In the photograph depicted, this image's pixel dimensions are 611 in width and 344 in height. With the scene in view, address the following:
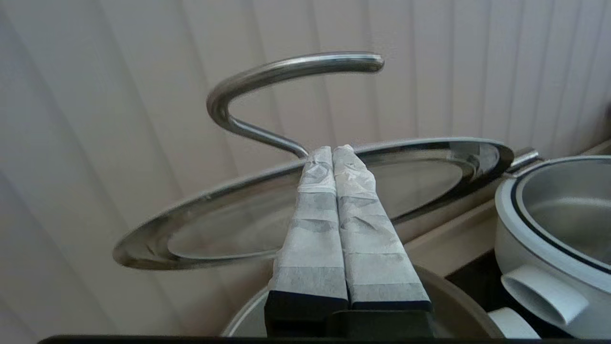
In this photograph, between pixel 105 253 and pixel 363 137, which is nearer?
pixel 105 253

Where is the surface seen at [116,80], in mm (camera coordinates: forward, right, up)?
(317, -195, 98)

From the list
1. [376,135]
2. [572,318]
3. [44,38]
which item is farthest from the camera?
[376,135]

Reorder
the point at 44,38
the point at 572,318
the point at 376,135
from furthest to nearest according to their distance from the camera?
1. the point at 376,135
2. the point at 572,318
3. the point at 44,38

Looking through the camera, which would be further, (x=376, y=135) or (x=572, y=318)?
(x=376, y=135)

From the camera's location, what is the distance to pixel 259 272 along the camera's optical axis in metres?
0.49

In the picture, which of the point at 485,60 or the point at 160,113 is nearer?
the point at 160,113

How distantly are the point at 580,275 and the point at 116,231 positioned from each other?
53.8 centimetres

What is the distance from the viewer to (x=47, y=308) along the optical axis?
0.38 m

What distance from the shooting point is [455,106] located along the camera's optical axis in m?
0.51

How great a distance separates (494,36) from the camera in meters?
0.49

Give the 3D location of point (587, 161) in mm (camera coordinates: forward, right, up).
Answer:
(516, 473, 25)

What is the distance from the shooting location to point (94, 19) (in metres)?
0.29

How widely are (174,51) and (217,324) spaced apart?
1.331 feet

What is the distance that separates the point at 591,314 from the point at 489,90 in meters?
0.35

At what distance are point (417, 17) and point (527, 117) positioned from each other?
1.123 feet

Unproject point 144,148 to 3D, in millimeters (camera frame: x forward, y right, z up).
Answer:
(352, -184, 32)

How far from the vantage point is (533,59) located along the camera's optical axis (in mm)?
543

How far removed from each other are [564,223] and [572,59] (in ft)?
1.03

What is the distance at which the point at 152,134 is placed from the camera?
0.35 meters

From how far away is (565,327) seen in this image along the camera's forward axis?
1.262 feet

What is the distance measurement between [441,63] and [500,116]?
0.623 feet

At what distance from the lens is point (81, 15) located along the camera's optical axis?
0.29m
